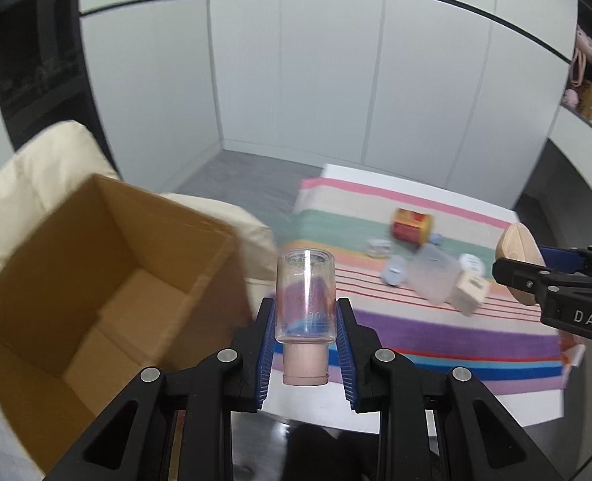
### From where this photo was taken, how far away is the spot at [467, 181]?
About 1098 mm.

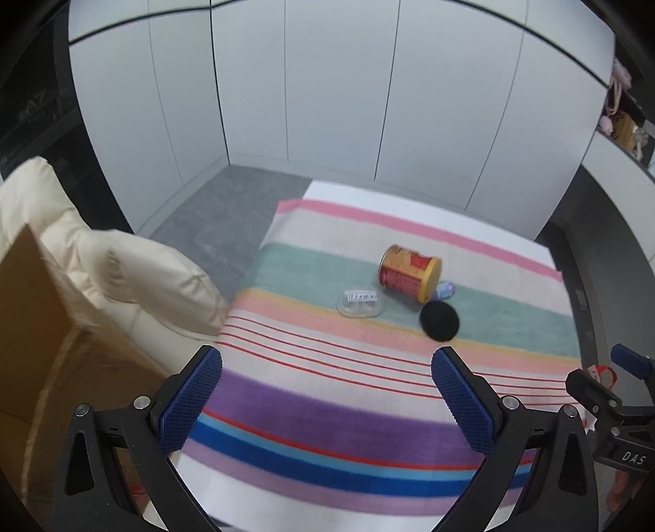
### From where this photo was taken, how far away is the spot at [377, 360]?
About 262 mm.

